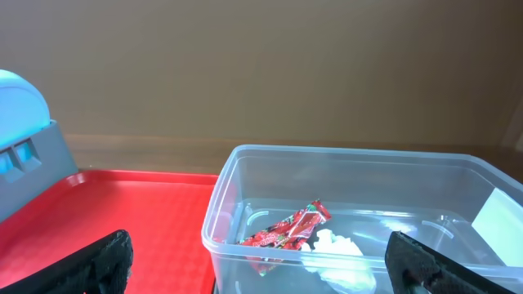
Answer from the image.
Input: Estimate the left/right move needed to align the gripper with the wrapper at [290, 229].
Output: right 38mm
Input: How far is it, along the gripper's heading, from the fingertips to the wrapper at [290, 229]?
Output: 185mm
